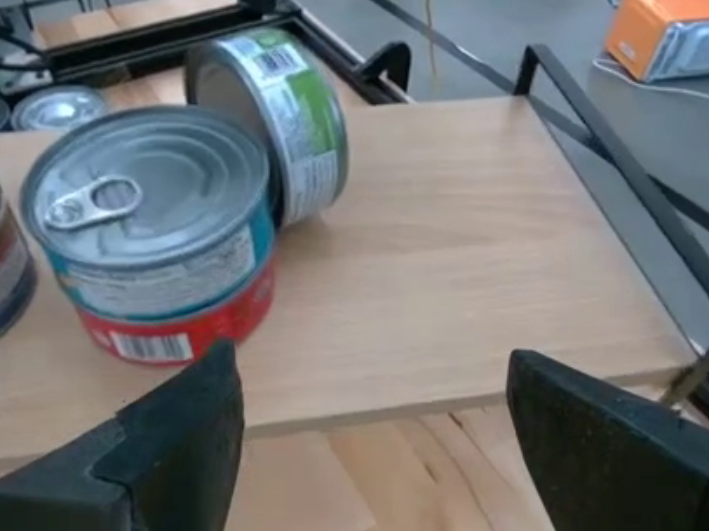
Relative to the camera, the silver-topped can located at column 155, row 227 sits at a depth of 18.2 centimetres.
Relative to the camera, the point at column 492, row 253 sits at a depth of 27.1 centimetres.
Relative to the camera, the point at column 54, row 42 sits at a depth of 64.1 centimetres.
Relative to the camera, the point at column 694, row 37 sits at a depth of 216.6 centimetres.
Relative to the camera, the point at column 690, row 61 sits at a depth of 225.1 centimetres.
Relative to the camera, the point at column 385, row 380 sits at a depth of 22.2 centimetres.
